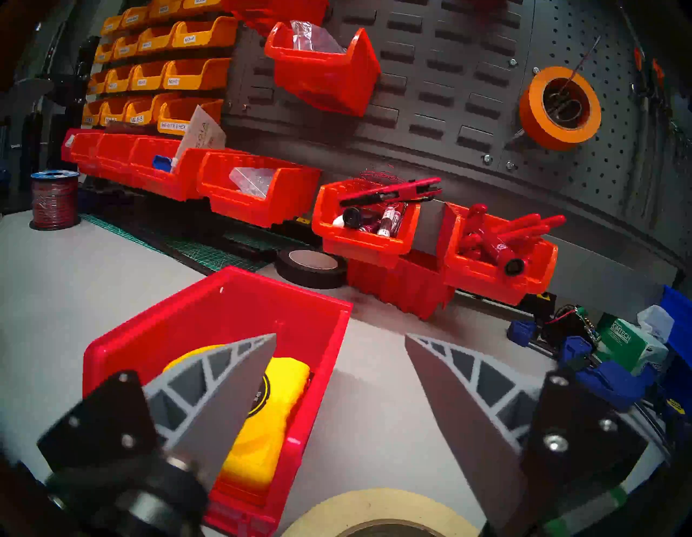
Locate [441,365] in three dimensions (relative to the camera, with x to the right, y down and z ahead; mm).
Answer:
(34, 34, 87)

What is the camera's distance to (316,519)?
10.1 centimetres

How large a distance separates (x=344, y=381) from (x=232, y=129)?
1.577 ft

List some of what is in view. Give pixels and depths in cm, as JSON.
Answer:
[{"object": "cream masking-tape roll", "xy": [378, 509], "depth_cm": 11.0}]

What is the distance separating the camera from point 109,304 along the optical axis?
0.232 meters

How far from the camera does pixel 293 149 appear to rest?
451 millimetres

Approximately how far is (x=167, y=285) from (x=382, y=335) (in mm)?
259

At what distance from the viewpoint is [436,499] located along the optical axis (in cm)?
13.9

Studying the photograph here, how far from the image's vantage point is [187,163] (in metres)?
0.314

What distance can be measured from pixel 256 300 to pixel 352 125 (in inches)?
13.38

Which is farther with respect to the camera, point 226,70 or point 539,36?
point 226,70

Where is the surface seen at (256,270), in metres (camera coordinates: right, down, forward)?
(-0.126, 0.006, 0.386)

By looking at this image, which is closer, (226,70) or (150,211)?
(226,70)

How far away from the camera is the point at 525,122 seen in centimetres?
31.8

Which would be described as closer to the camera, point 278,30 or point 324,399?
point 324,399

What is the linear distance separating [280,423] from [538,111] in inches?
17.03

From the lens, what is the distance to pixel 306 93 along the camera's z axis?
30.1 centimetres

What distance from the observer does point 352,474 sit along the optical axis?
148 millimetres
